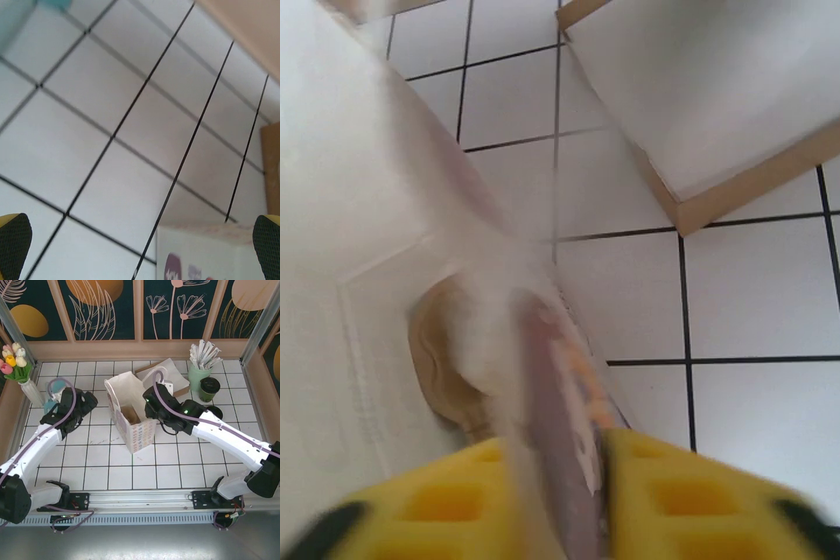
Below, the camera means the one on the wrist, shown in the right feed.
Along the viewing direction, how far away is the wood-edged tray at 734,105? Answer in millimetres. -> Approx. 318 mm.
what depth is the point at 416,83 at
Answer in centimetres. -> Approx. 48.0 cm.
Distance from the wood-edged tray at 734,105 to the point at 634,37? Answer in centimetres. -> Approx. 10.0 cm.
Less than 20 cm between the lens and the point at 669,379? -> No.
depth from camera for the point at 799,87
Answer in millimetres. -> Approx. 306 mm.
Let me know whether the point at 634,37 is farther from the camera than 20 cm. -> Yes.
